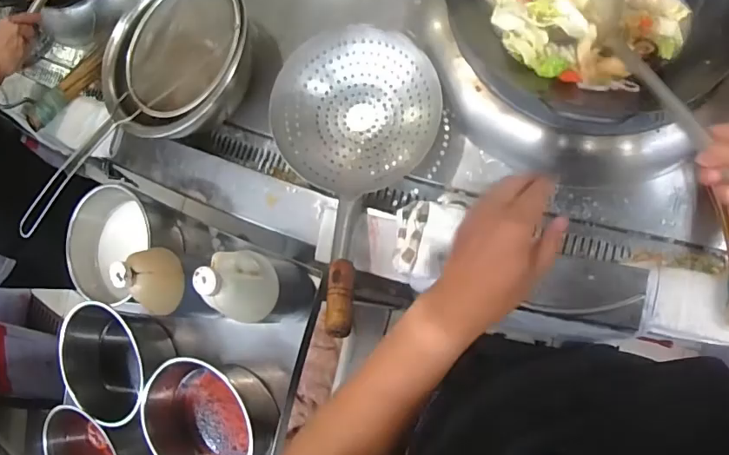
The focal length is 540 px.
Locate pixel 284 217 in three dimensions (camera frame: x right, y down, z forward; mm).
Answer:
(-123, -12, 816)

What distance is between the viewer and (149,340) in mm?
803

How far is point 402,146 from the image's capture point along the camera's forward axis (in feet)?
2.533

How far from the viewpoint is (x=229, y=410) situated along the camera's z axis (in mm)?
715

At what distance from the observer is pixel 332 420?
0.420m

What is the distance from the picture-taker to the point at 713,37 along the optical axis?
56.4 cm

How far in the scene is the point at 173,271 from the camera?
0.634 metres

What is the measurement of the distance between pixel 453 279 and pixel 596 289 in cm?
31.6

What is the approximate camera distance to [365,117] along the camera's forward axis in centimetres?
81.1

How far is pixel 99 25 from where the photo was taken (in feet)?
3.316

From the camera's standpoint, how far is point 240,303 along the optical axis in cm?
59.4

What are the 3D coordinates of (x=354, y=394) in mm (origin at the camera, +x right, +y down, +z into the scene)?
(-15, 134, 422)

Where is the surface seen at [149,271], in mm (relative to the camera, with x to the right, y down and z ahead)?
(-261, 62, 610)
